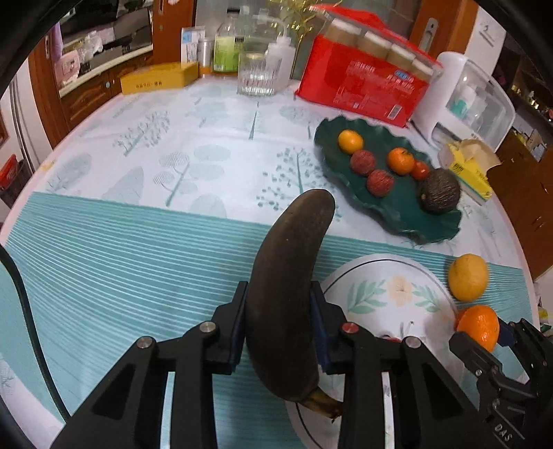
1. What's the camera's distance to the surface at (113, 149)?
21.3 cm
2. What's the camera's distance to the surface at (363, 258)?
17.9 cm
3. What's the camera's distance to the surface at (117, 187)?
18.0 cm
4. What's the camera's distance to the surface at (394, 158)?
24.2 cm
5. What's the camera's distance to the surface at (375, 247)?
18.8 cm
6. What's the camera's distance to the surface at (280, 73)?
37.4 cm
